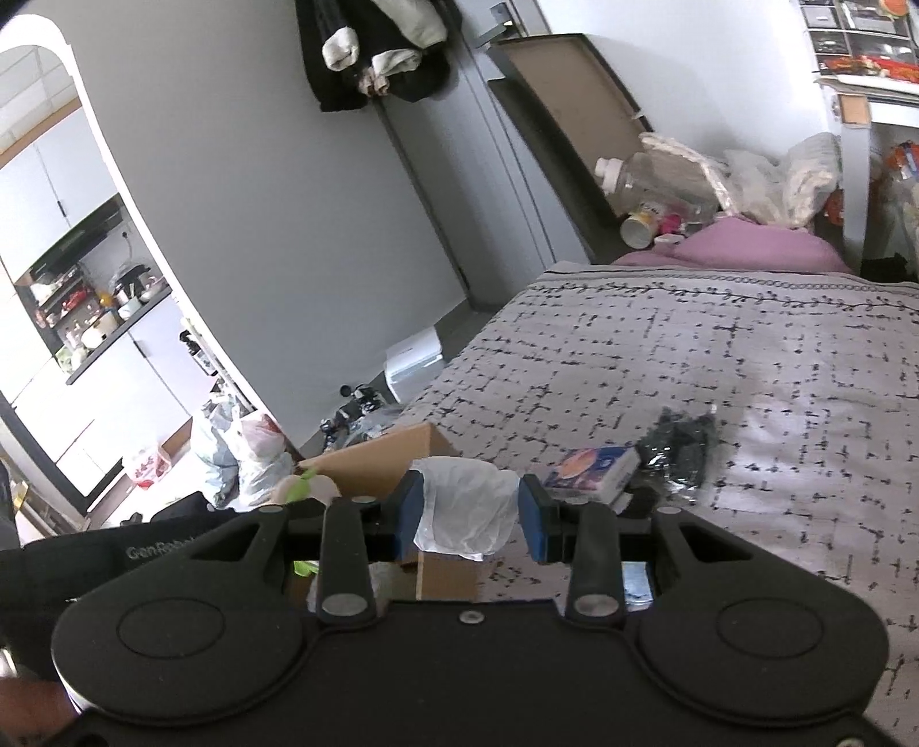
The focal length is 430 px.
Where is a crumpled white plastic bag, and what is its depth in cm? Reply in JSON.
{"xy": [466, 506], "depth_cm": 13.5}
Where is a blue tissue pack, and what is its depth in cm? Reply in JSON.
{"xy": [595, 472], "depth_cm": 31.4}
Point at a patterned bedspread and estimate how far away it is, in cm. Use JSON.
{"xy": [718, 357], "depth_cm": 38.6}
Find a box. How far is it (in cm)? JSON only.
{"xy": [391, 449], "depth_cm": 37.0}
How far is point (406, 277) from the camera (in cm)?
158.5
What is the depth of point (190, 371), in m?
2.094
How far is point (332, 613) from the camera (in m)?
0.053
